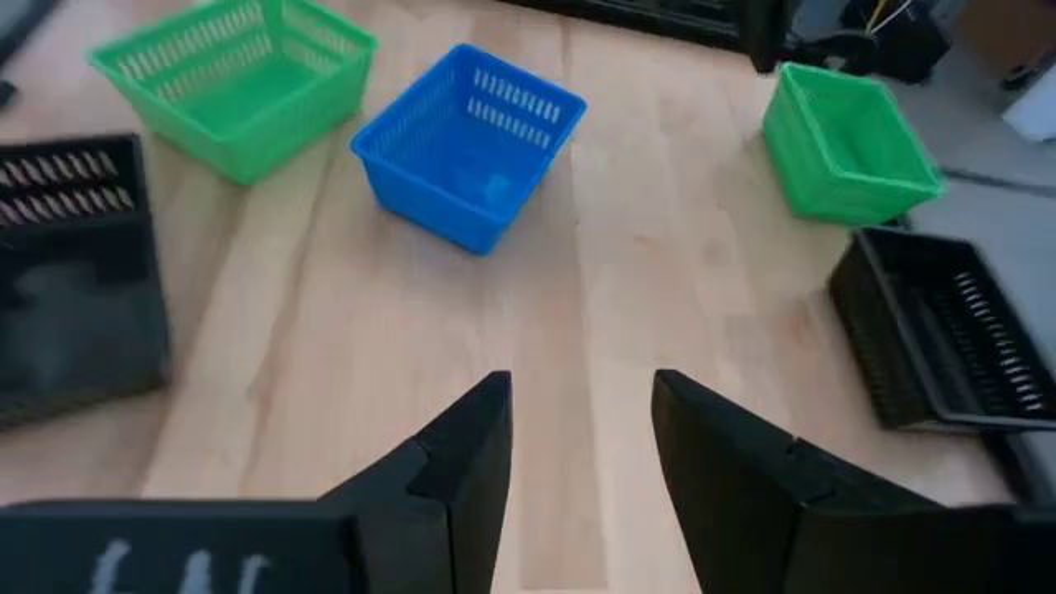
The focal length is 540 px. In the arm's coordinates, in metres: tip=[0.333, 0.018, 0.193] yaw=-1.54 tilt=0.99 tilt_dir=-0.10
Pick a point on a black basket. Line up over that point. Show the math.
Black basket: pixel (954, 372)
Where the gripper would land: (476, 563)
Offset right in the picture ≈ 0.356 m
Offset up in the picture ≈ 0.142 m
Picture right, in the arm's axes = (cos(yaw), sin(yaw)) = (cos(-1.54), sin(-1.54)) = (0.031, -1.000)
Picture up, in the arm's axes = (-sin(yaw), cos(yaw)) = (1.000, 0.031)
Move = offset right × picture right + offset up × picture up = 0.356 × (0.031, -1.000) + 0.142 × (1.000, 0.031) = (0.153, -0.352) m
Target = tip + move = (0.333, 0.018) + (0.153, -0.352) = (0.486, -0.334) m
Length of the move = √(0.153² + (-0.352)²) = 0.384 m
Lined up already (within 0.02 m)? 0.384 ≥ 0.02, so no
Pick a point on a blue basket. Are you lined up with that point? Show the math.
Blue basket: pixel (456, 149)
Where the gripper would land: (476, 563)
Offset right in the picture ≈ -0.035 m
Offset up in the picture ≈ 0.300 m
Picture right, in the arm's axes = (cos(yaw), sin(yaw)) = (cos(-1.54), sin(-1.54)) = (0.031, -1.000)
Picture up, in the arm's axes = (-sin(yaw), cos(yaw)) = (1.000, 0.031)
Move = offset right × picture right + offset up × picture up = -0.035 × (0.031, -1.000) + 0.300 × (1.000, 0.031) = (0.299, 0.044) m
Target = tip + move = (0.333, 0.018) + (0.299, 0.044) = (0.632, 0.062) m
Length of the move = √(0.299² + 0.044²) = 0.302 m
Lined up (within 0.02 m)? 0.302 ≥ 0.02, so no
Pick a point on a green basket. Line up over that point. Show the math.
Green basket: pixel (819, 146)
Where the gripper would land: (476, 563)
Offset right in the picture ≈ 0.260 m
Offset up in the picture ≈ 0.314 m
Picture right, in the arm's axes = (cos(yaw), sin(yaw)) = (cos(-1.54), sin(-1.54)) = (0.031, -1.000)
Picture up, in the arm's axes = (-sin(yaw), cos(yaw)) = (1.000, 0.031)
Move = offset right × picture right + offset up × picture up = 0.260 × (0.031, -1.000) + 0.314 × (1.000, 0.031) = (0.322, -0.250) m
Target = tip + move = (0.333, 0.018) + (0.322, -0.250) = (0.655, -0.232) m
Length of the move = √(0.322² + (-0.250)²) = 0.408 m
Lined up already (within 0.02 m)? 0.408 ≥ 0.02, so no
